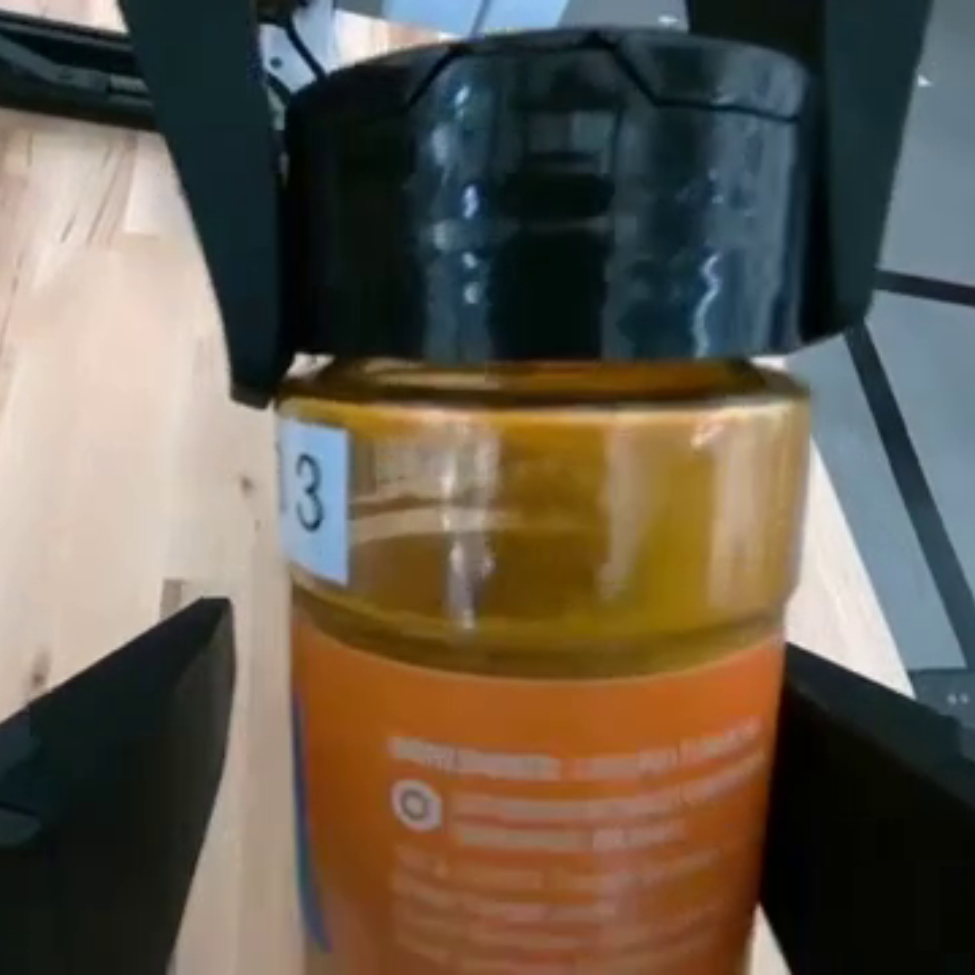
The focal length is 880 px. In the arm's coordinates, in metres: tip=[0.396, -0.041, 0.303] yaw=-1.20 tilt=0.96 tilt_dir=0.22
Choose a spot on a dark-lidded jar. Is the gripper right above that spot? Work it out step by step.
Dark-lidded jar: at (537, 545)
Where the gripper would land: (465, 643)
Gap right in the image ≈ -0.010 m (as if seen from straight overhead; perspective puts the point's pixel right of the landing spot)
Gap up in the image ≈ -0.013 m (as if seen from straight overhead; perspective puts the point's pixel above the landing spot)
Image right, in the arm's axes = (cos(yaw), sin(yaw)) = (cos(-1.20), sin(-1.20)) = (0.362, -0.932)
Image up, in the arm's axes = (-sin(yaw), cos(yaw)) = (0.932, 0.362)
Move = gap right · image right + gap up · image up = -0.010 · (0.362, -0.932) + (-0.013) · (0.932, 0.362) = (-0.016, 0.005) m
Target = tip + move = (0.396, -0.041) + (-0.016, 0.005) = (0.380, -0.036) m
Distance to move = √((-0.016)² + 0.005²) = 0.017 m
Lined up (within 0.02 m)? 0.017 < 0.02, so yes
